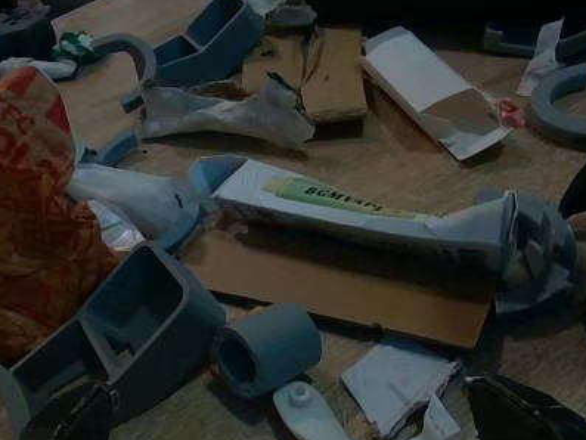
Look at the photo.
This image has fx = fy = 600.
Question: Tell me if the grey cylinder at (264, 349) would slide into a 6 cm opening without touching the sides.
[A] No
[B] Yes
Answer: [B] Yes

